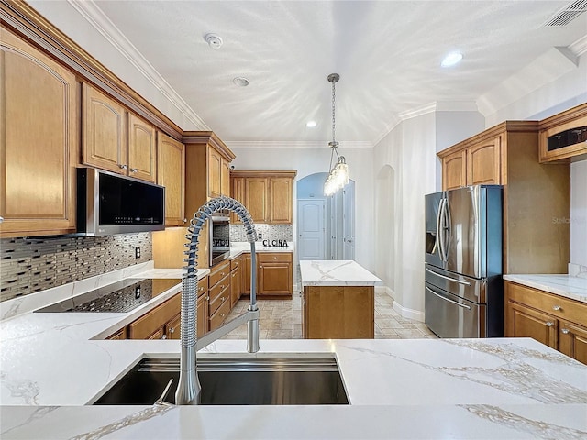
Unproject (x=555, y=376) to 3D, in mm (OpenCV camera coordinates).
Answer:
(787, 470, 839)

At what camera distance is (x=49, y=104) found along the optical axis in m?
1.45

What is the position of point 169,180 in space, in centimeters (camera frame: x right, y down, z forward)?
(-126, -40, 283)

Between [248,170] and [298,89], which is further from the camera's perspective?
[248,170]

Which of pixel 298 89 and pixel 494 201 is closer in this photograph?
pixel 494 201

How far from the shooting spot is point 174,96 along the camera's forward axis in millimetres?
3326

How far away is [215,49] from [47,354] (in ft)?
8.11

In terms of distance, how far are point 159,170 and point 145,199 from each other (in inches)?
19.3

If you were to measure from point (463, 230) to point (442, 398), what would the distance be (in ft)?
8.11

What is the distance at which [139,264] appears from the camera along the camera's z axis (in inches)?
110

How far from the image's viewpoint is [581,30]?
7.50ft

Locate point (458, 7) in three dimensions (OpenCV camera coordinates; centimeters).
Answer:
(119, -153, 202)

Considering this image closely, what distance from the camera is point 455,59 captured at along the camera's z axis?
8.77ft

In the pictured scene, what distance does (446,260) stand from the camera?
3.01 meters

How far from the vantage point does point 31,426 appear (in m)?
0.56

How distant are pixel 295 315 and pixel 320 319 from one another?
1.72m

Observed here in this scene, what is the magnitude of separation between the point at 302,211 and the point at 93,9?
6.43 m

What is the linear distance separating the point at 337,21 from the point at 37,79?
6.41 ft

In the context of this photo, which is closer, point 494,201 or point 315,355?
point 315,355

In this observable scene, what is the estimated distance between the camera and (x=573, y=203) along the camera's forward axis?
2.54m

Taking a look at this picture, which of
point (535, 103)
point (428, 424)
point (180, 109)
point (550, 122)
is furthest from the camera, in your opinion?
point (180, 109)

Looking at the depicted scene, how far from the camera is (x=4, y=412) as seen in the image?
599mm

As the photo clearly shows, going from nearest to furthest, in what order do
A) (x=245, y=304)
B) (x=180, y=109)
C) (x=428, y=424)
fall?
(x=428, y=424)
(x=180, y=109)
(x=245, y=304)
